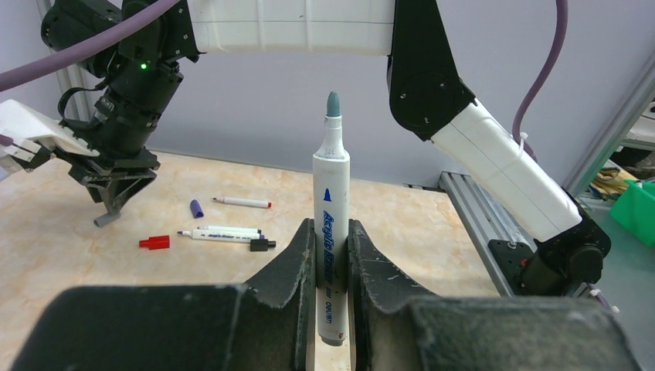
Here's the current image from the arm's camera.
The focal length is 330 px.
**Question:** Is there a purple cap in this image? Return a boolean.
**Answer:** True

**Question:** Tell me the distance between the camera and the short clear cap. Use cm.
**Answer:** Not in frame

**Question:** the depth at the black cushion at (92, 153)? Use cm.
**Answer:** Not found

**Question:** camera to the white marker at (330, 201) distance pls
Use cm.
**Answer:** 11.5

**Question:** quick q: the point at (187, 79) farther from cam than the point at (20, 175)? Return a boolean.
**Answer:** True

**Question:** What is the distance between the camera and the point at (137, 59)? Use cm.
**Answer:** 31.2

